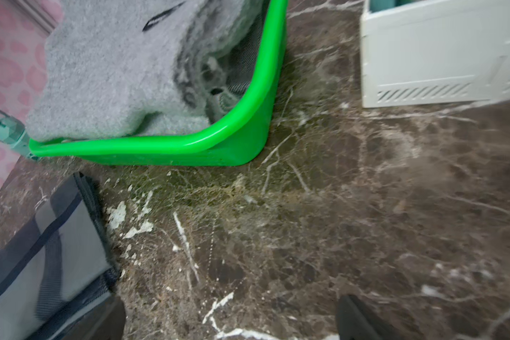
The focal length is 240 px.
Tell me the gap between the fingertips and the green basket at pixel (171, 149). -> around 130 mm
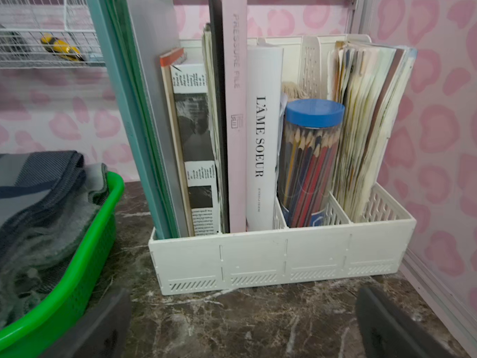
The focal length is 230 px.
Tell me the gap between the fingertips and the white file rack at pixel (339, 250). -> around 245 mm
